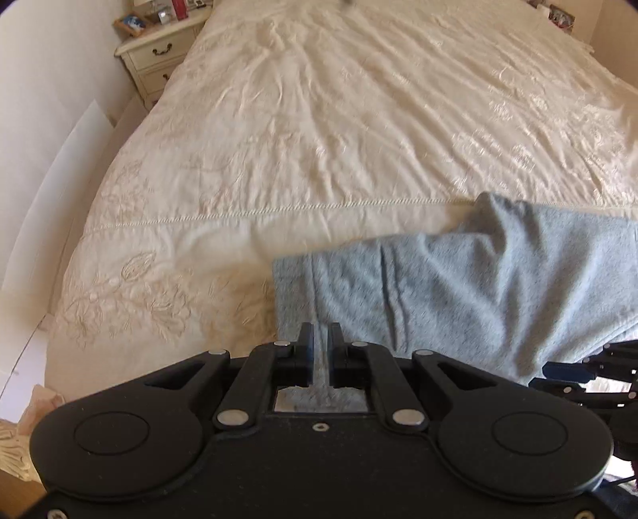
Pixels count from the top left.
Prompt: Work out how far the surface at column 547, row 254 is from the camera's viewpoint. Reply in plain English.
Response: Somewhere near 30.5 centimeters.

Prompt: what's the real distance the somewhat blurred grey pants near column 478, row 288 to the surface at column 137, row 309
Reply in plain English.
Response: ~39.1 centimeters

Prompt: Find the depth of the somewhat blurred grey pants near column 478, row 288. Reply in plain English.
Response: Roughly 29.1 centimeters from the viewpoint.

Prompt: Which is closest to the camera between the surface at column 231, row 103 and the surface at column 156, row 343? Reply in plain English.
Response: The surface at column 156, row 343.

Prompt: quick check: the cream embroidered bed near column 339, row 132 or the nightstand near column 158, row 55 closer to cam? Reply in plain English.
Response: I'd say the cream embroidered bed.

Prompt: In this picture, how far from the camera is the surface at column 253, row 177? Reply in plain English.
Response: 38.2 centimeters or so.

